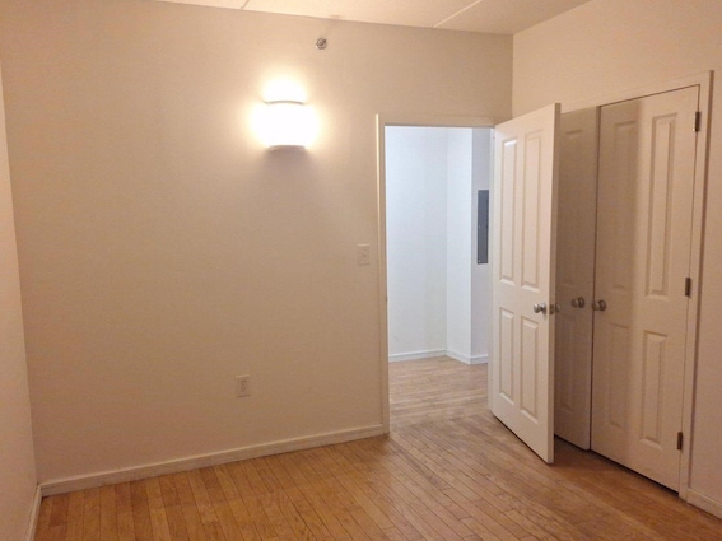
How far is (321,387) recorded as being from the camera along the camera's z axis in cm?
343

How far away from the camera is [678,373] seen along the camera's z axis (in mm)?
2683

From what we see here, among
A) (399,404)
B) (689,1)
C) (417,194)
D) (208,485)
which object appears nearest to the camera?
(689,1)

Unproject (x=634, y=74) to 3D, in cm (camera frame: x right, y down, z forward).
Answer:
(135, -97, 280)

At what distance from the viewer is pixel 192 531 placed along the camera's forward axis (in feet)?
8.38

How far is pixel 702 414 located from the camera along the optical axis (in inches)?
102

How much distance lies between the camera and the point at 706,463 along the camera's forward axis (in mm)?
2580

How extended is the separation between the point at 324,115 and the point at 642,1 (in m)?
1.70

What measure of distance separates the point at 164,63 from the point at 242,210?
835 mm

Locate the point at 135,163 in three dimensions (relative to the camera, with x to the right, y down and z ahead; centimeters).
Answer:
(-114, -54, 291)

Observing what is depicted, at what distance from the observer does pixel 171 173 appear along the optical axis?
2976 millimetres

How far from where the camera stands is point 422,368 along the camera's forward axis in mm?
5007

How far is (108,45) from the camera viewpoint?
281 centimetres

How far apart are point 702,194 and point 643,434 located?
1236mm

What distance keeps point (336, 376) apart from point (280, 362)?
0.36 m

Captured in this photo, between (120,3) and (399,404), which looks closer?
(120,3)

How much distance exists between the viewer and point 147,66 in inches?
114

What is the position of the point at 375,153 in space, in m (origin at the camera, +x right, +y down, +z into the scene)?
(0.08, -0.70, 3.39)

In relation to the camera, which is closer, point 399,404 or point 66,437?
point 66,437

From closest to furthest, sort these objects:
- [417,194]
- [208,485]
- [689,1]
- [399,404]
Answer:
[689,1], [208,485], [399,404], [417,194]

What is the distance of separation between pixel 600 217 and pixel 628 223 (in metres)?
0.19

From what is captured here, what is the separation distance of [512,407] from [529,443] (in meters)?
0.26

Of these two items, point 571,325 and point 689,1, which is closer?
point 689,1
